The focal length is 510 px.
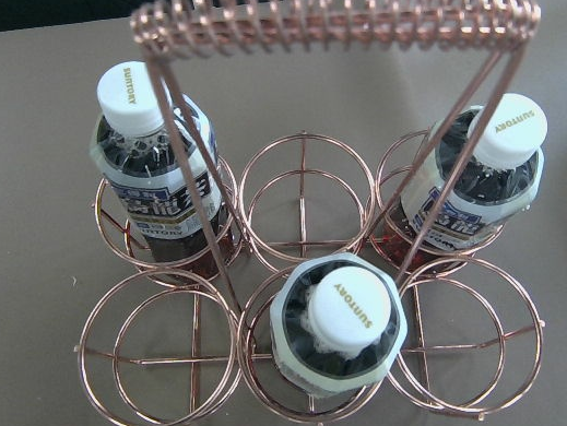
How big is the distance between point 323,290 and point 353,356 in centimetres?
3.2

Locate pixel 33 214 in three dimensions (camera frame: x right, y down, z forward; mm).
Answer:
(-211, 1, 438)

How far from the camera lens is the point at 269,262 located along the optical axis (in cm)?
42.0

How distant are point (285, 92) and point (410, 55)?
0.129 m

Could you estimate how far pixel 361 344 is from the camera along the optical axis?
7.51 inches

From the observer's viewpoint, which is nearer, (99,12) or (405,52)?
(405,52)

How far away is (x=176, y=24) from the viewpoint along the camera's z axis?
4.45 inches

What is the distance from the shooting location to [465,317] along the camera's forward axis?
0.402 metres

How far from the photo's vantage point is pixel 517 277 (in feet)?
1.352

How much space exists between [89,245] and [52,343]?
80 millimetres

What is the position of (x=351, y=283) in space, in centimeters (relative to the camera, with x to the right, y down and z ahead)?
(2.6, 2.7, 19.6)

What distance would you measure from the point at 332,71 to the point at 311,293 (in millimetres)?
317

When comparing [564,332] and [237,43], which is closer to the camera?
[237,43]

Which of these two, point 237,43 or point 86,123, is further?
point 86,123

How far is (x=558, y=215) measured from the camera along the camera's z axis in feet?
1.408

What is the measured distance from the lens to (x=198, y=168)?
0.861 feet

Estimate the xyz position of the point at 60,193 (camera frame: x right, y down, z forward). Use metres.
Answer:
(-0.191, -0.017, 0.445)

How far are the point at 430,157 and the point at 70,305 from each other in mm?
306

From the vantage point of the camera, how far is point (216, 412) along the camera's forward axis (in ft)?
1.255

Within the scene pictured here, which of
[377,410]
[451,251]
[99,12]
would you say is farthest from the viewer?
[99,12]

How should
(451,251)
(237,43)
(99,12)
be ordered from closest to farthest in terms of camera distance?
(237,43) → (451,251) → (99,12)

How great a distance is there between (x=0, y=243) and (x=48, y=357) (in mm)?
107

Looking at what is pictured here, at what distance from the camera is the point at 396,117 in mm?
465
